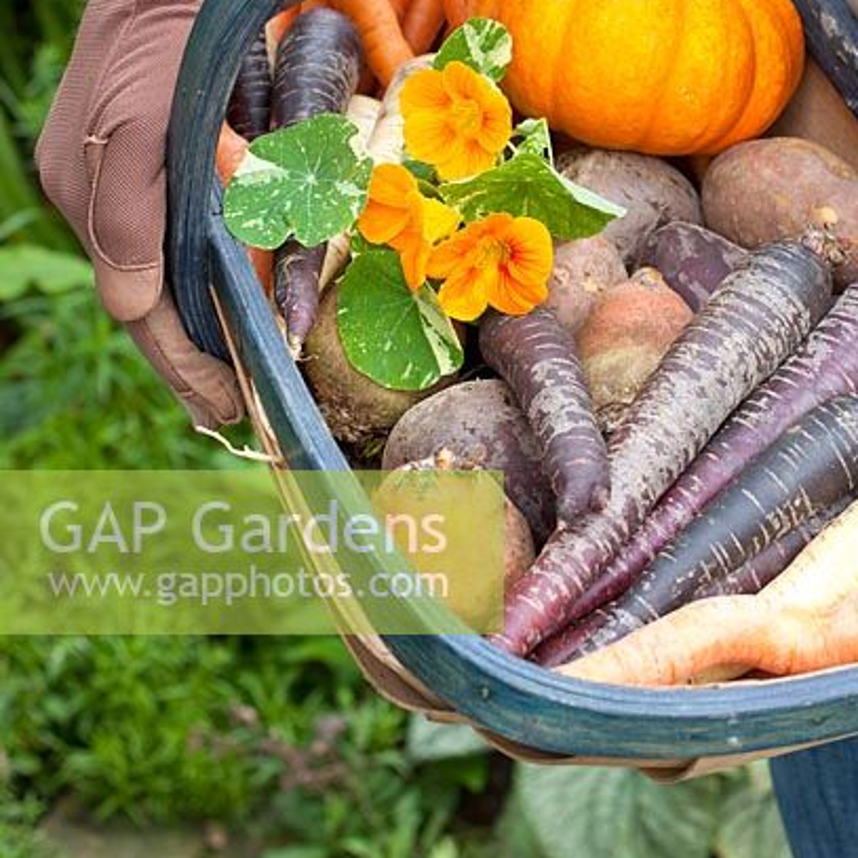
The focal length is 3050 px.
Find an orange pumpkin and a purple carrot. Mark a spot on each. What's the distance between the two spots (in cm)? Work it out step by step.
Orange pumpkin: pixel (635, 34), depth ≈ 120.9 cm
Purple carrot: pixel (675, 420), depth ≈ 110.2 cm
Gap in the image plane ≈ 14.4 cm
Depth gap = 120.9 - 110.2 = 10.7 cm
Total distance = √(gap in the image plane² + depth gap²) = √(14.4² + 10.7²) = 17.9 cm
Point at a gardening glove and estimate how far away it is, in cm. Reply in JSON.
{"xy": [133, 123], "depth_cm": 108.9}
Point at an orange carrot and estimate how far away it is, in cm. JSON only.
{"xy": [785, 633], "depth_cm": 102.8}
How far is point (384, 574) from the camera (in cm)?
98.2
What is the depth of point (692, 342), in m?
1.12
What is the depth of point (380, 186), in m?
1.09
